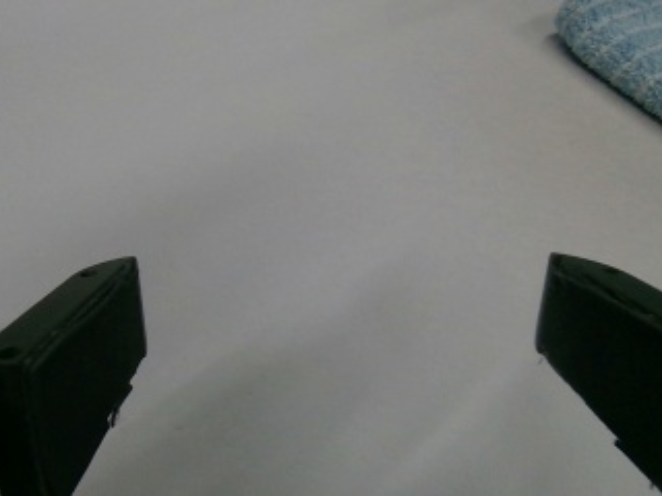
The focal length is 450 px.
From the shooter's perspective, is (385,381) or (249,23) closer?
(385,381)

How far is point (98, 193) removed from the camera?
0.163 metres

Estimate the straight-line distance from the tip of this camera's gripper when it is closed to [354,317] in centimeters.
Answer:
3.8

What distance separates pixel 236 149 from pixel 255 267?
58 mm

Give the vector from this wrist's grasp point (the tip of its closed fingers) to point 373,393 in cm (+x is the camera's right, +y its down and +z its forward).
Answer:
(1.2, 3.6, 2.0)

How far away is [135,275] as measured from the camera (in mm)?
85

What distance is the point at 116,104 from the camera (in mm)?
192

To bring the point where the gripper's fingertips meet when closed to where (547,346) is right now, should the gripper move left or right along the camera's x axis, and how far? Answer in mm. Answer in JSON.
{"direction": "right", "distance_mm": 43}

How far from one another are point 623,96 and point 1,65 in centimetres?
30.4

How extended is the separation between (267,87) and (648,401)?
187mm

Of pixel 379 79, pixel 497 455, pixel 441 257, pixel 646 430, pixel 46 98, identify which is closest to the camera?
pixel 646 430

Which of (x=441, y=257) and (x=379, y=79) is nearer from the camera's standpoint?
(x=441, y=257)

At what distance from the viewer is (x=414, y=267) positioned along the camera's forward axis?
0.162m

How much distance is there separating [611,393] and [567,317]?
0.048 ft

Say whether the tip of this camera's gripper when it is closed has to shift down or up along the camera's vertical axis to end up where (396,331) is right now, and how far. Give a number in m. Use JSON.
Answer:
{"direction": "down", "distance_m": 0.019}

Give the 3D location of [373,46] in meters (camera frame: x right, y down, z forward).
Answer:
(0.022, -0.106, 0.238)

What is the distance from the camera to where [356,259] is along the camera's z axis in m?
0.161

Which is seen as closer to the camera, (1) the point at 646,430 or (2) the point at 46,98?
(1) the point at 646,430

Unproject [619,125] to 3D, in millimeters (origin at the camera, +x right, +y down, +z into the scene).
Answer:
(136, -58, 223)

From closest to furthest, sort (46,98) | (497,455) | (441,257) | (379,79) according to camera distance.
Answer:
(497,455) → (441,257) → (46,98) → (379,79)

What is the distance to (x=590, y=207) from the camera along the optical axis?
0.620ft

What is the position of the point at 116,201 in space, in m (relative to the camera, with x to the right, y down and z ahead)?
(-0.080, -0.017, 0.162)

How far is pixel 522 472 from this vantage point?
127 millimetres

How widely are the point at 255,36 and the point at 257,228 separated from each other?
0.126m

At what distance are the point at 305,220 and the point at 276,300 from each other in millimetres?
35

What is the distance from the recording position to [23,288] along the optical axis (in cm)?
13.8

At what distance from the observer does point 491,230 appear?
17.6cm
